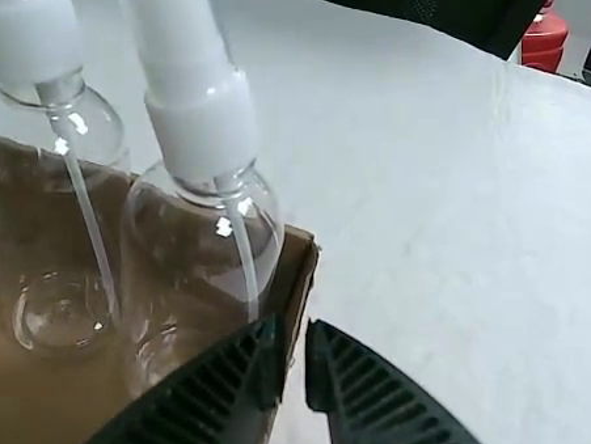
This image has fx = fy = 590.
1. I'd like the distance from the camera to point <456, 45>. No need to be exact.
42 cm.
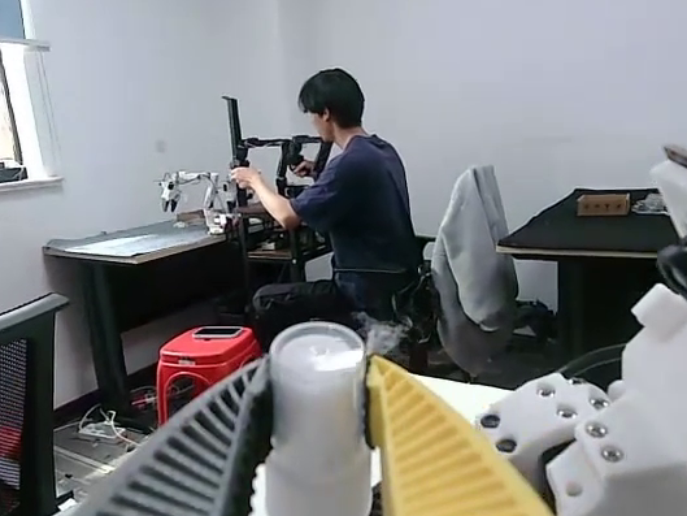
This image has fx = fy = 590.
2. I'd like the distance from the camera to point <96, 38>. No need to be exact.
231 cm.
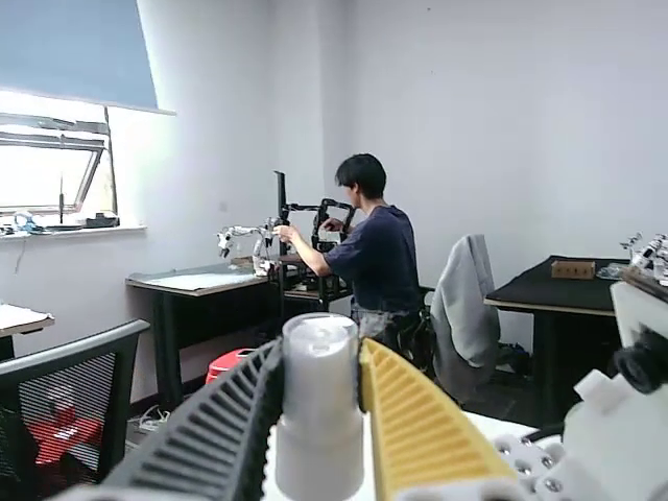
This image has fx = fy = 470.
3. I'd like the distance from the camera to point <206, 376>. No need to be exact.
231 cm.
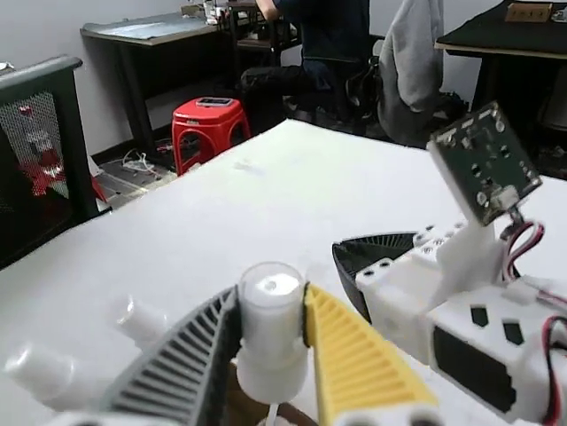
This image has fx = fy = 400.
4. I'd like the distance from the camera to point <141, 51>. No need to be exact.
189 cm.
